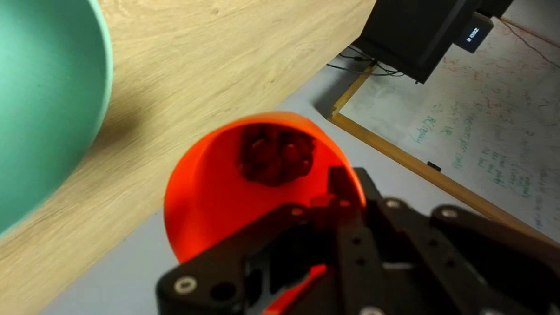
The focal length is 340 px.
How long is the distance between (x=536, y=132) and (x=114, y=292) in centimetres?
143.2

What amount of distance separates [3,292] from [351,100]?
1.051 metres

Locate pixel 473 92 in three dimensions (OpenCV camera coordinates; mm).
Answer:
(747, -251, 1323)

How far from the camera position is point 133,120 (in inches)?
12.58

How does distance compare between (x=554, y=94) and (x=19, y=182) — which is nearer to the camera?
(x=19, y=182)

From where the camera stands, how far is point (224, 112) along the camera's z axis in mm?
491

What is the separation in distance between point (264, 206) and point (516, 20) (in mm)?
2071

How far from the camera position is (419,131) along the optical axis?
45.14 inches

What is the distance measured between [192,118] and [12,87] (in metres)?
0.228

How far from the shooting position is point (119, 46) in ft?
0.838

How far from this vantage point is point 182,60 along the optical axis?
1.095 ft

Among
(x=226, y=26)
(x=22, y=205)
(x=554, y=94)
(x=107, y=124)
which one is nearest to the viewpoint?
(x=22, y=205)

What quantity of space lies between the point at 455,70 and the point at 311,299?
60.49 inches

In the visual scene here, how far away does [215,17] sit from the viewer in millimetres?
341

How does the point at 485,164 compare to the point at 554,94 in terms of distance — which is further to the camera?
the point at 554,94

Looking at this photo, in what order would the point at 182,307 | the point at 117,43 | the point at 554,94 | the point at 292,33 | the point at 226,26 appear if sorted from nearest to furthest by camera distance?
the point at 182,307, the point at 117,43, the point at 226,26, the point at 292,33, the point at 554,94

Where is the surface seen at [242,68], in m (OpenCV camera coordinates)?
(-0.051, -0.121, 0.459)

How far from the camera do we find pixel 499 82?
1.397 metres

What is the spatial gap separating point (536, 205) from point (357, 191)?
118.4 centimetres

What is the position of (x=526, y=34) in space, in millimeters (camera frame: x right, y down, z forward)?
(1200, -600, 1670)

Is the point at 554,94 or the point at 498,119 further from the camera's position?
the point at 554,94

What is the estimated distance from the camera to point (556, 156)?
118.7 centimetres

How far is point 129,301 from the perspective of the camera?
0.662 m
